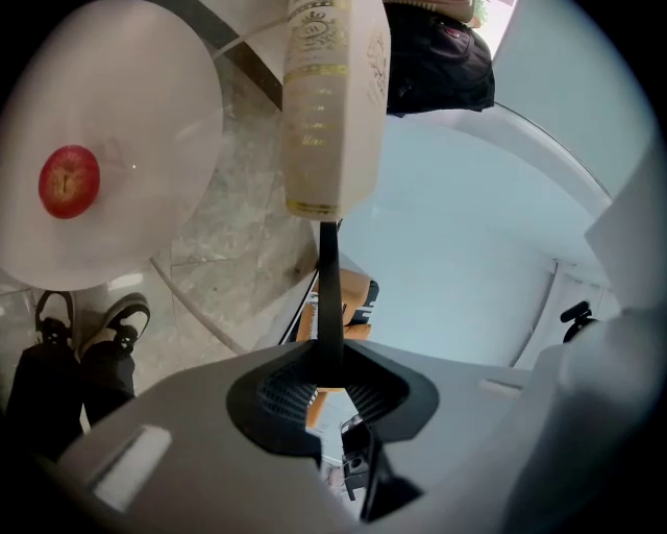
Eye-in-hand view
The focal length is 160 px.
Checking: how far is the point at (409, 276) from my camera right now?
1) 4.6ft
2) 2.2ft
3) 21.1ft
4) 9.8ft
1) 4.6ft
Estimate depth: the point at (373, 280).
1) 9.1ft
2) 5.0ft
2) 5.0ft
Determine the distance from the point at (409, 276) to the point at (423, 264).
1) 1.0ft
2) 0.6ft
2) 0.6ft
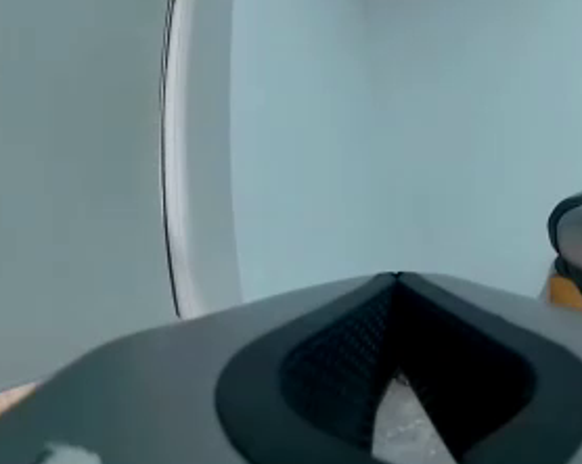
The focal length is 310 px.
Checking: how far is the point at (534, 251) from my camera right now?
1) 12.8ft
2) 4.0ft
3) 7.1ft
2) 4.0ft
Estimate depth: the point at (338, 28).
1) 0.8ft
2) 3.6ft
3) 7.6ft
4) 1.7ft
2) 3.6ft
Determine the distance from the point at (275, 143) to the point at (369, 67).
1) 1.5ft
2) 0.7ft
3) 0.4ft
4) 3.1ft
4) 3.1ft
